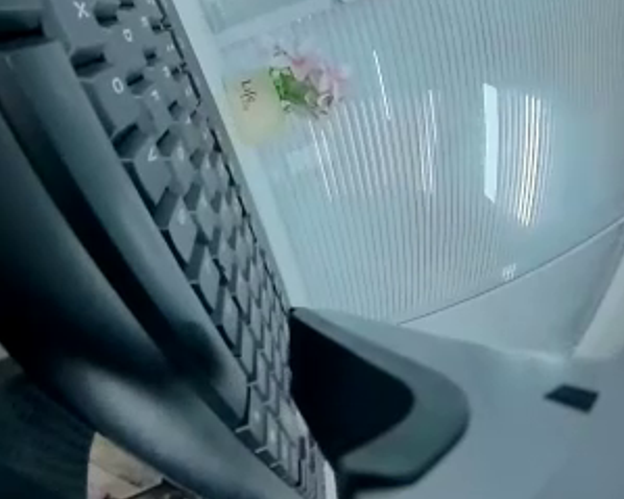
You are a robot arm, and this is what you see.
Input: What's farther from the viewpoint: the spot at pixel [368, 182] or the spot at pixel [337, 115]?
Output: the spot at pixel [368, 182]
Input: Which is at less depth: the spot at pixel [364, 128] or the spot at pixel [366, 40]?
Output: the spot at pixel [366, 40]
Input: Please tell me the depth of the spot at pixel [255, 107] as seen from the camera. In mm, please.
Output: 417 mm
Input: Please give distance of the spot at pixel [382, 270] from the spot at pixel [366, 40]. In mm, please.
Output: 643 mm
Input: Where along the depth axis is the spot at pixel [414, 74], counting from the camera? In mm, please.
Output: 652 mm
Input: How far is the spot at pixel [382, 270] from me, looking through this camera? In mm, please.
Output: 1004 mm
Input: Distance of the spot at pixel [255, 107] relative to the spot at pixel [414, 74]? In mm, please.
Output: 432 mm
